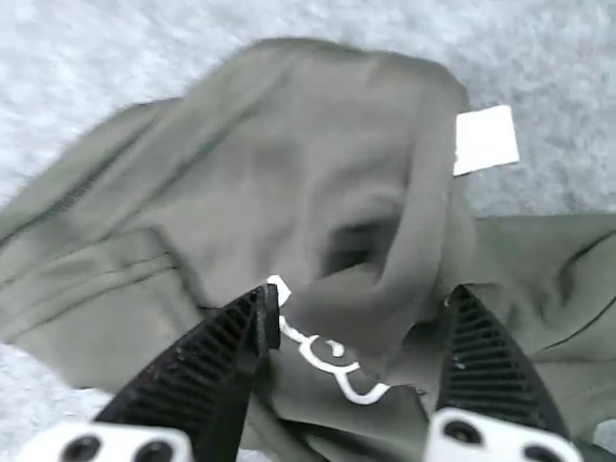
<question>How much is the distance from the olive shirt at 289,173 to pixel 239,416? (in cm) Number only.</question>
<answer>8</answer>
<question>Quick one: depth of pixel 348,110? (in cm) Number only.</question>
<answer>14</answer>
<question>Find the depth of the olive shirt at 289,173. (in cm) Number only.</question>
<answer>15</answer>
